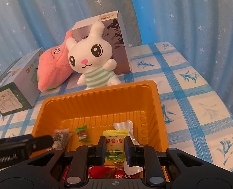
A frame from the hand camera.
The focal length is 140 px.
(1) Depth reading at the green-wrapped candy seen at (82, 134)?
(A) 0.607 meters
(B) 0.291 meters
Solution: (B)
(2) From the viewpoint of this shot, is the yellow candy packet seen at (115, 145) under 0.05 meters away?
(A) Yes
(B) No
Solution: (B)
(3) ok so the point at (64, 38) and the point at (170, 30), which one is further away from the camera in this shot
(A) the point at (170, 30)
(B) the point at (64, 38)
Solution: (B)
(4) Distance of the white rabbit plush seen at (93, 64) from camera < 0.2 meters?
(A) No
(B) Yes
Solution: (A)
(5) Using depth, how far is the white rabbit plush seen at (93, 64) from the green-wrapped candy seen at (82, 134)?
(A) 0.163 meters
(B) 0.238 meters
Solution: (A)
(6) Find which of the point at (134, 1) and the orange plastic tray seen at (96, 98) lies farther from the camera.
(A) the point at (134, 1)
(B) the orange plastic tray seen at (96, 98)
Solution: (A)
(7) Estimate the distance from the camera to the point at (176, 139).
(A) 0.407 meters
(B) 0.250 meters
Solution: (B)
